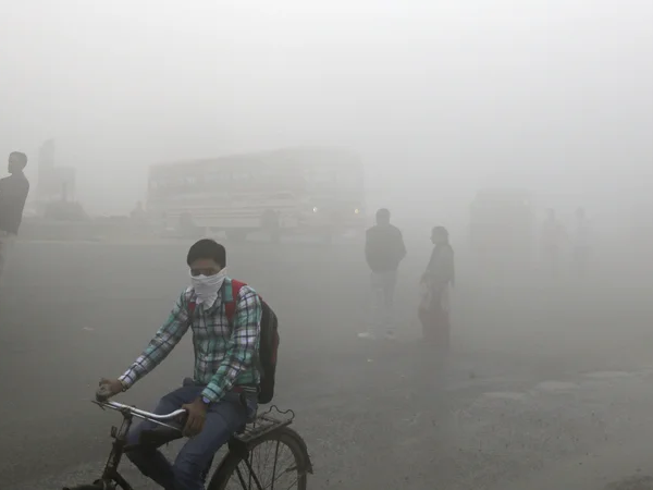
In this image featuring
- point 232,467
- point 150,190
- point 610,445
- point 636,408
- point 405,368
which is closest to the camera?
point 232,467

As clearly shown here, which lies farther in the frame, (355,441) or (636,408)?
(636,408)

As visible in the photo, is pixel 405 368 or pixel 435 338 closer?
pixel 405 368

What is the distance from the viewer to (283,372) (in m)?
8.05

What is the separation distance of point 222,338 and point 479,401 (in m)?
4.13

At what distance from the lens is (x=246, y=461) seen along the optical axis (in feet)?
11.2

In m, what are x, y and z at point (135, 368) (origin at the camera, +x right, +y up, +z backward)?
(-0.88, -0.57, -3.31)

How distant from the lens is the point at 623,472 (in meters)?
4.94

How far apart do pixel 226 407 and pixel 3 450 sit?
106 inches

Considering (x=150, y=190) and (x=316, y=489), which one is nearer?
(x=316, y=489)

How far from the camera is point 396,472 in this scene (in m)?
4.90

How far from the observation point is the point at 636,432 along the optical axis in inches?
232

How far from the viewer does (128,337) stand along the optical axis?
9.54 meters

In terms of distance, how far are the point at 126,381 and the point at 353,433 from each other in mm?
2898

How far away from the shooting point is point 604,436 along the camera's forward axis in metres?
5.79

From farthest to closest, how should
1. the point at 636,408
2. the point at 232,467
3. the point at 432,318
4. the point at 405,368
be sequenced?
the point at 432,318 > the point at 405,368 > the point at 636,408 > the point at 232,467

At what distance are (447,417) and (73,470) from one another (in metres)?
3.13

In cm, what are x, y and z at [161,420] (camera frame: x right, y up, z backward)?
(-69, -74, -302)

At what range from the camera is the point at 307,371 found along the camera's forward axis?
26.7 ft

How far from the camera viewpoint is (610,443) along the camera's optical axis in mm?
5585

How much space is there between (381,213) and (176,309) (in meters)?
7.23

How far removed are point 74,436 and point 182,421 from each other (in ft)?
9.13

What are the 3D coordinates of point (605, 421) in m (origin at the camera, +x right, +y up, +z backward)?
(2.42, -1.54, -6.21)
